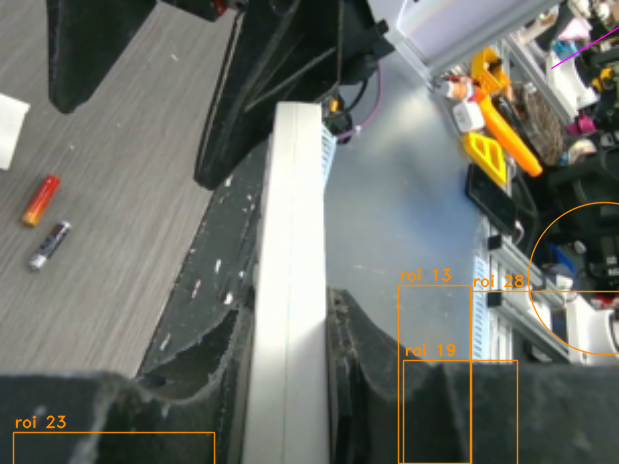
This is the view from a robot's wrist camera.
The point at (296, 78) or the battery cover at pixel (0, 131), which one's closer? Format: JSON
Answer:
{"result": "point at (296, 78)"}
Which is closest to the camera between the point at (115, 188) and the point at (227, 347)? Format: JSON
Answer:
{"result": "point at (227, 347)"}
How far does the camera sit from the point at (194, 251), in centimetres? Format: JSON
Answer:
{"result_cm": 41.7}
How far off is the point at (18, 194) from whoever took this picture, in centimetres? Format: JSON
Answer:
{"result_cm": 33.2}
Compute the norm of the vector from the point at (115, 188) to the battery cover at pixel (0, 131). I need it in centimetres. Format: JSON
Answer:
{"result_cm": 9.3}
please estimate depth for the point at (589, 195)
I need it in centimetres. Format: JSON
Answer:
{"result_cm": 244.7}
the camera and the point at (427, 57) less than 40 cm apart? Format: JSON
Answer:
{"result": false}
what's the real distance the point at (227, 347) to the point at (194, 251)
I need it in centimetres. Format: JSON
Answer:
{"result_cm": 34.2}
